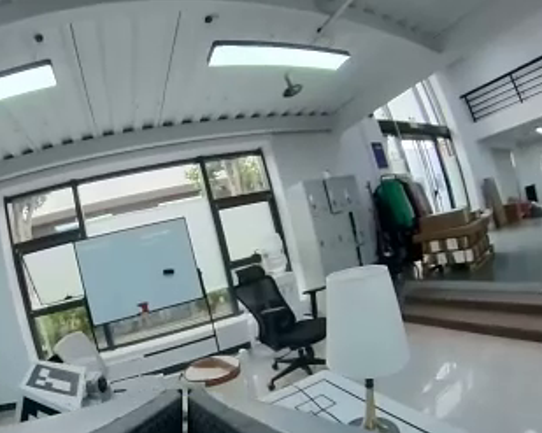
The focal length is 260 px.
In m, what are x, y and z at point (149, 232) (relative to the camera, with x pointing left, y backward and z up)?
(1.210, -2.494, -0.140)

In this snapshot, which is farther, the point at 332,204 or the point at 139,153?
the point at 332,204

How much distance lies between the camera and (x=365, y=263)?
3497 millimetres

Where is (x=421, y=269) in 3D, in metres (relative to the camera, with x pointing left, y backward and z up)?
(-2.343, -4.049, -0.725)

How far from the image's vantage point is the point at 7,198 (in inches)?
87.04

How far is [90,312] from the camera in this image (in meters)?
2.022

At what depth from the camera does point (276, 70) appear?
8.920ft

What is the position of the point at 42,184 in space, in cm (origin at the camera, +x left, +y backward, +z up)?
(264.8, -241.4, 49.2)

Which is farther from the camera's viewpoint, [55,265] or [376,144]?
[376,144]

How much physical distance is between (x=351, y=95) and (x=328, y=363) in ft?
13.033

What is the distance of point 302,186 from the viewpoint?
3.256 metres

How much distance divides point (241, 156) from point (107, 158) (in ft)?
5.986

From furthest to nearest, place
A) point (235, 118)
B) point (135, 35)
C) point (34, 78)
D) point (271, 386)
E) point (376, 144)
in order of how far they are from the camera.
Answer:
1. point (376, 144)
2. point (235, 118)
3. point (271, 386)
4. point (135, 35)
5. point (34, 78)

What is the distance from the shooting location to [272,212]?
12.599ft

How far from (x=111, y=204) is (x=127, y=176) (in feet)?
1.393

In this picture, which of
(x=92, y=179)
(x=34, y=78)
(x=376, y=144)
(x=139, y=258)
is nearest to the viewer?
(x=34, y=78)

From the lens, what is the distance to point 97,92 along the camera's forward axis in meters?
1.933

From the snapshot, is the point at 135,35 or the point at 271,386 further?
the point at 271,386

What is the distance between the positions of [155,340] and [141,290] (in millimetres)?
751

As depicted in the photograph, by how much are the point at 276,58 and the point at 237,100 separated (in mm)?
1230

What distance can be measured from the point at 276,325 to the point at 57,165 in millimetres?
2875

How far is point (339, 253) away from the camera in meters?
3.307

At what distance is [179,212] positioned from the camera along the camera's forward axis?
325.0 cm
